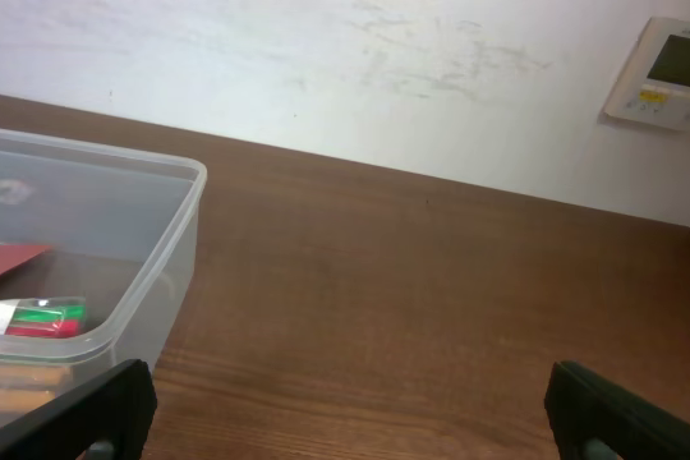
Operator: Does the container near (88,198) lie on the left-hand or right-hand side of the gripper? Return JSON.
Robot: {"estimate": "left"}
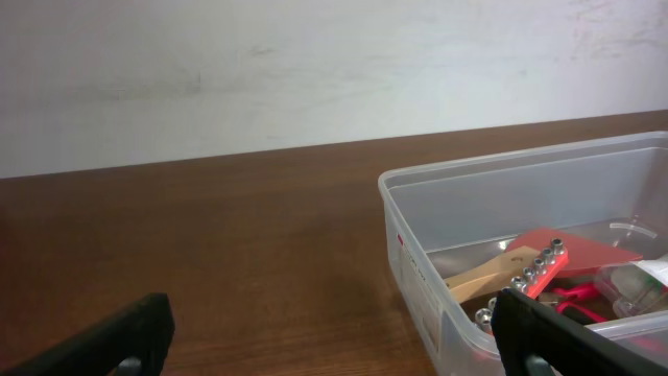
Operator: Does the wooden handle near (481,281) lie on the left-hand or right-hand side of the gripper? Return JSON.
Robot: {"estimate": "right"}
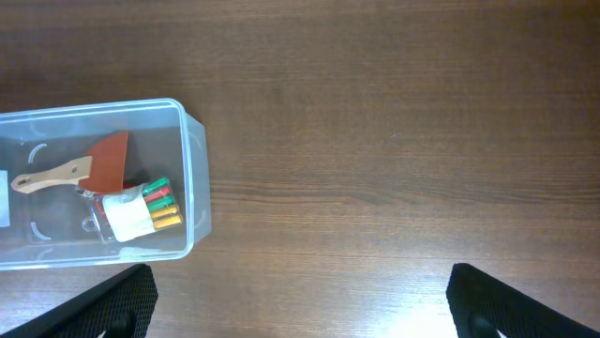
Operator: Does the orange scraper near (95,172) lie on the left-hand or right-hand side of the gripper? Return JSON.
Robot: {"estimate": "left"}
